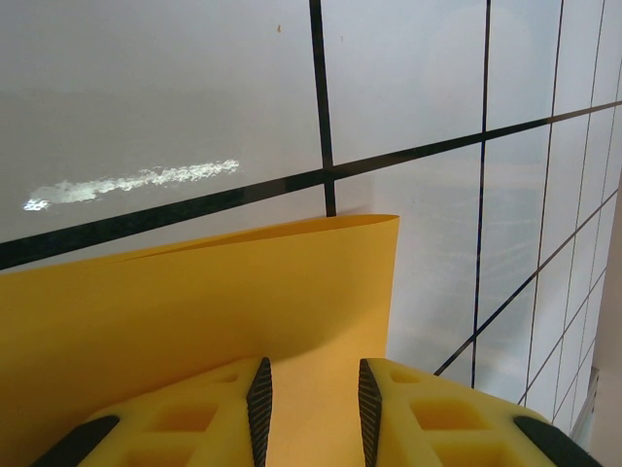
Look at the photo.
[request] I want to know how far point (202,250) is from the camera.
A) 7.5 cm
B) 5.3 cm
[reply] A
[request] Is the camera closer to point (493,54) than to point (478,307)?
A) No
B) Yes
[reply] B
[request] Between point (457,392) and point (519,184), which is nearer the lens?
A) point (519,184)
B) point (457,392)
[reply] B
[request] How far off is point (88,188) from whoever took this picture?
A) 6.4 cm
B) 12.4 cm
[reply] A
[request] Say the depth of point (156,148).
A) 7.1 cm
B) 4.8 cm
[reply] A
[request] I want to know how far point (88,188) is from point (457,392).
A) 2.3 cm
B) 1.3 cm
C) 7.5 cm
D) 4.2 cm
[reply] C
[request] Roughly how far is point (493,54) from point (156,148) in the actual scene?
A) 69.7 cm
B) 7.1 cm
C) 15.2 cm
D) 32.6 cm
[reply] C
